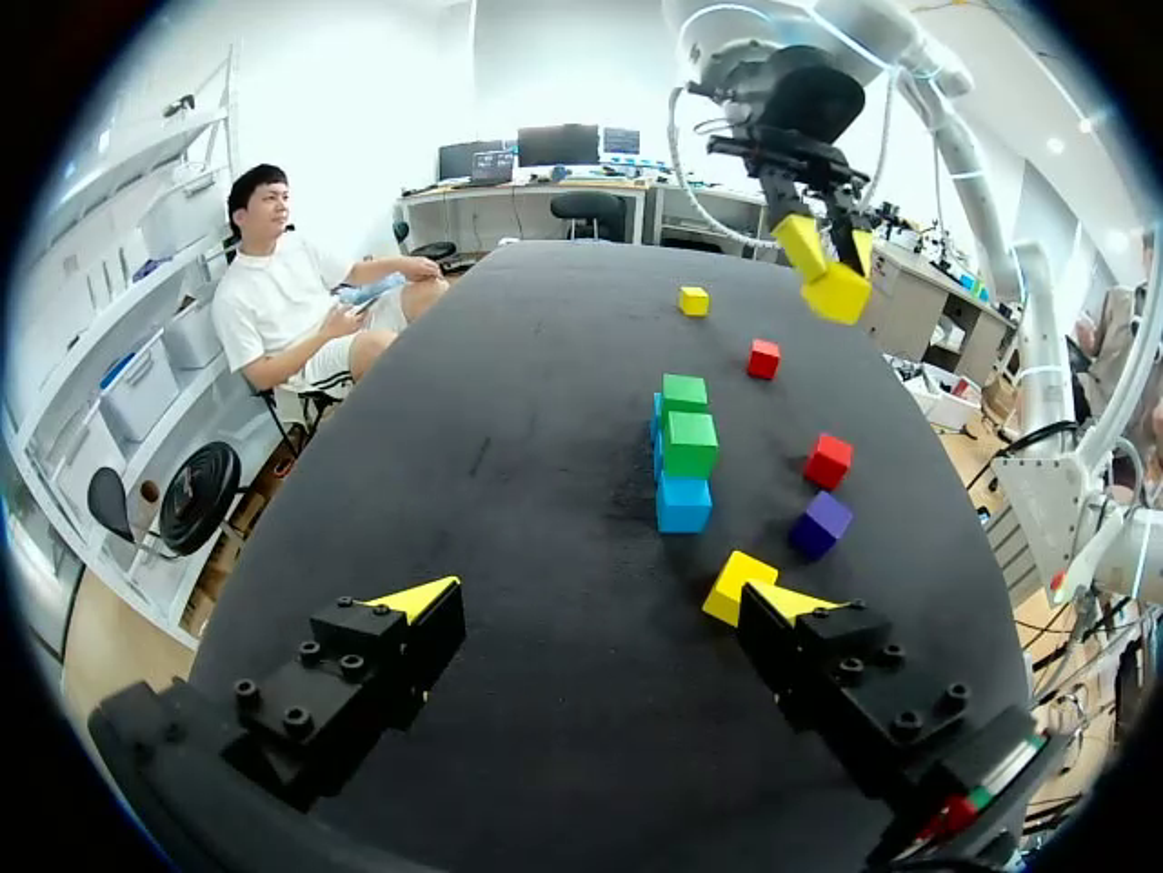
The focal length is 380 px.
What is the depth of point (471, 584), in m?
0.216
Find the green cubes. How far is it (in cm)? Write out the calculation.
Pixel: (691, 444)
Edges: (690, 413), (690, 479)
Span in pixels = 479 − 413 = 66 px
Real span ≈ 4.2 cm
Distance = focal length × real span ÷ span in pixels = 380 × 4.2 ÷ 66 = 24.2 cm
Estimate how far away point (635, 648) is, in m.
0.193
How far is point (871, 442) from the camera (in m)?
0.319
